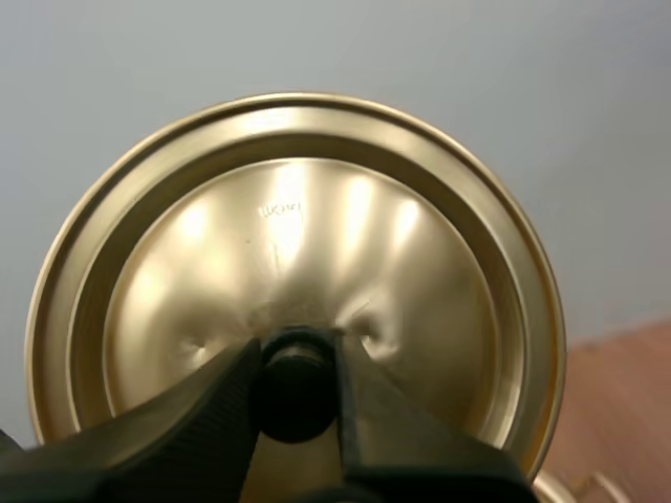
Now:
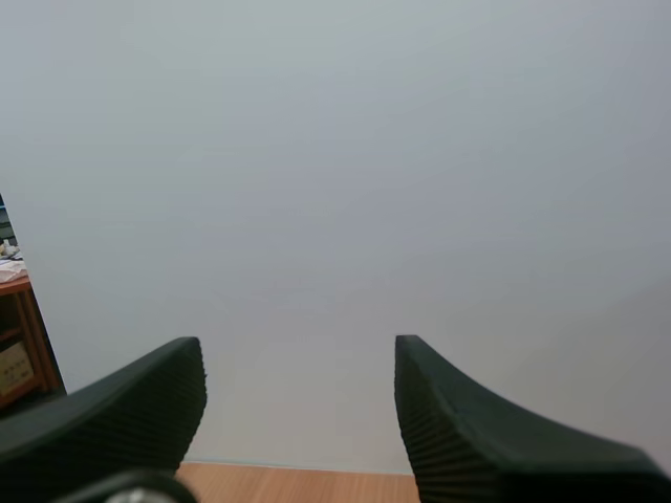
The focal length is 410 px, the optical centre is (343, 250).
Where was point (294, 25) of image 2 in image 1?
[114, 15]
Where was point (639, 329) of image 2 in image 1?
[541, 239]
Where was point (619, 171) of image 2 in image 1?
[497, 100]
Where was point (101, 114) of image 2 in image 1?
out of view
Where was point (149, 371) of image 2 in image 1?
on the gripper
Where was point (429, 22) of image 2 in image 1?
out of view
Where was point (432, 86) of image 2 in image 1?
[293, 54]
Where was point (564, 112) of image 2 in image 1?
[434, 53]
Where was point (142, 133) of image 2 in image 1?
out of view
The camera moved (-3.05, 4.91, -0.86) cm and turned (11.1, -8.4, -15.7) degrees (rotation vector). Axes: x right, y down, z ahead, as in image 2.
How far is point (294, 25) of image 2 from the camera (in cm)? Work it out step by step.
Match in image 1: (114, 15)
Lens distortion: small
Without the rotation = (114, 15) rotated by (-11.1, 8.4, 15.7) degrees = (254, 83)
Shift in y = 83 - 25 = 58 px
Pixels from centre = 83 - 250 = -167 px
Depth = (focal length * move down - pixels from centre * move ahead) / shift = (410 * 4.91 - (-167) * (-0.86)) / 58 = (2013.1 - 143.62) / 58 = 1869.48 / 58 = 32.2 cm
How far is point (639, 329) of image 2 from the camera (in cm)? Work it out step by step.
Match in image 1: (541, 239)
Lens distortion: small
Without the rotation = (541, 239) rotated by (-11.1, 8.4, 15.7) degrees = (611, 391)
Shift in y = 391 - 329 = 62 px
Pixels from centre = 391 - 250 = 141 px
Depth = (focal length * move down - pixels from centre * move ahead) / shift = (410 * 4.91 - 141 * (-0.86)) / 62 = (2013.1 - (-121.26)) / 62 = 2134.36 / 62 = 34.4 cm
